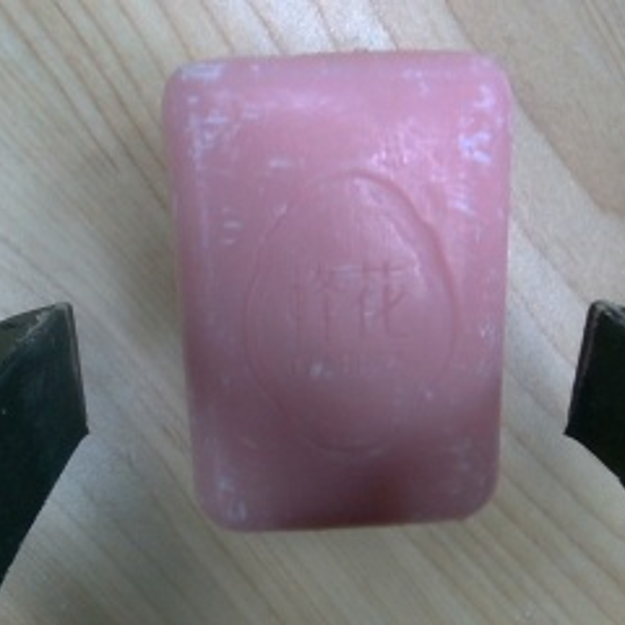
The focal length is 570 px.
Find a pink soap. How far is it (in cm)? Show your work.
Pixel: (342, 285)
Edges: (333, 56), (355, 524)
Apparent size = √((355 - 333)² + (524 - 56)²) = 469 px
Physical size ≈ 7.0 cm
Depth = focal length × physical size / apparent size = 570 × 7.0 / 469 = 8.5 cm
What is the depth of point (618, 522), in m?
0.126
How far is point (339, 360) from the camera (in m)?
0.083
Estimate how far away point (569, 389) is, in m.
0.120
